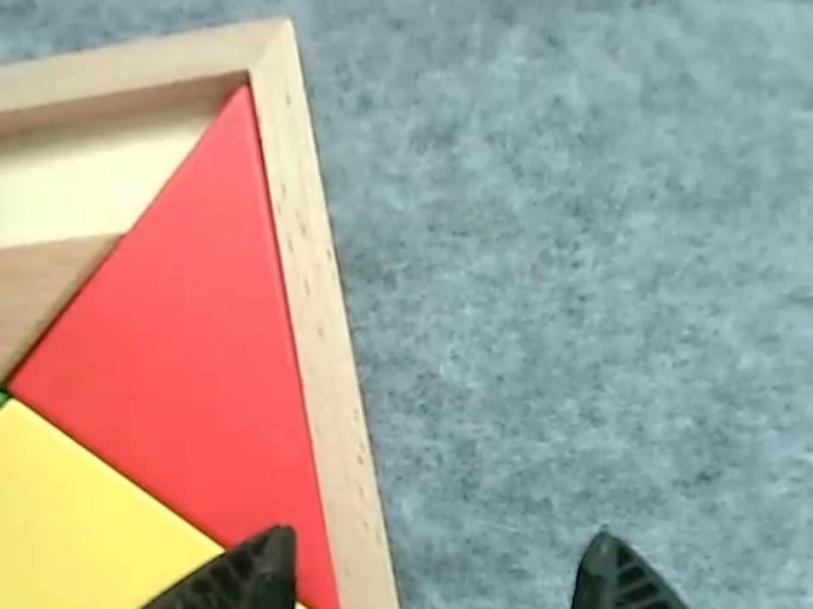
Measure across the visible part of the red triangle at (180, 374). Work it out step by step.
True span ≈ 4.7 cm
Endpoints: (25, 401), (295, 355)
Span in pixels = √((295 − 25)² + (401 − 355)²) = 274 px
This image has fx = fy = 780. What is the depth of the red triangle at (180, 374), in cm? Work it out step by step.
Distance from the camera = focal length × true span / span in pixels = 780 × 4.7 / 274 = 13.4 cm
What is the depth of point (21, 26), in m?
0.16
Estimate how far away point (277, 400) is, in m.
0.13
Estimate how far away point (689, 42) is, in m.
0.15
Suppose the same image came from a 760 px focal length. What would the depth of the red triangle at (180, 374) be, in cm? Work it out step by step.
Distance from the camera = focal length × true span / span in pixels = 760 × 4.7 / 274 = 13.0 cm
